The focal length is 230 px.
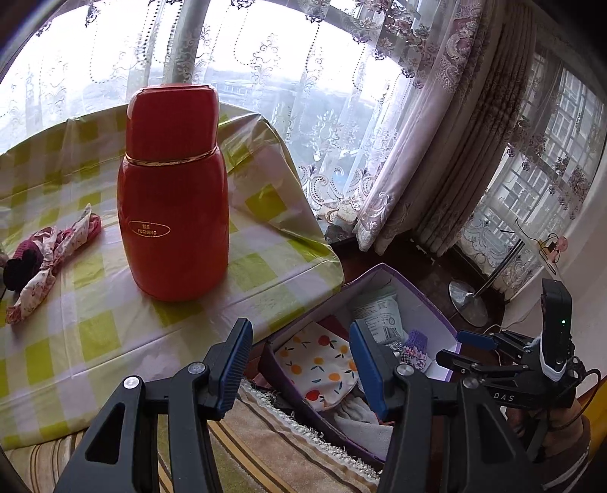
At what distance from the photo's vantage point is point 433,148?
869mm

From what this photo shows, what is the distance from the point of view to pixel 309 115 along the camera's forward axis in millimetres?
756

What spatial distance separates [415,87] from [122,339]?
1.351m

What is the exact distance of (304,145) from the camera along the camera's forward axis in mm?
850

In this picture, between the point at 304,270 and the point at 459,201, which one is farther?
the point at 459,201

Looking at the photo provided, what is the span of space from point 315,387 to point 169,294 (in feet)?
0.760

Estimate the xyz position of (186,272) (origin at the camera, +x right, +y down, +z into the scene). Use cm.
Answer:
(-11.8, 1.1, 22.4)

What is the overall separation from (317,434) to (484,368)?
0.599 feet

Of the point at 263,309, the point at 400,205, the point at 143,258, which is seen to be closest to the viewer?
the point at 143,258

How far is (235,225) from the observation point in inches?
14.96

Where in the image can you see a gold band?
(172,163)

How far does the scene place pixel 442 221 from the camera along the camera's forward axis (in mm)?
1457

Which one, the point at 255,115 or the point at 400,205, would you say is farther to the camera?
the point at 400,205

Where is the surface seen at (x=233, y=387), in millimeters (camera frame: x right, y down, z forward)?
(-26, 49, 80)

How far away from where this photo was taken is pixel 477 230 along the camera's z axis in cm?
145.8

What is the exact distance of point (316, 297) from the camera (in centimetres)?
31.8

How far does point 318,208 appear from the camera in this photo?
1.047 metres

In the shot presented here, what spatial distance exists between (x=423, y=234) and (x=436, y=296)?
50.8 centimetres
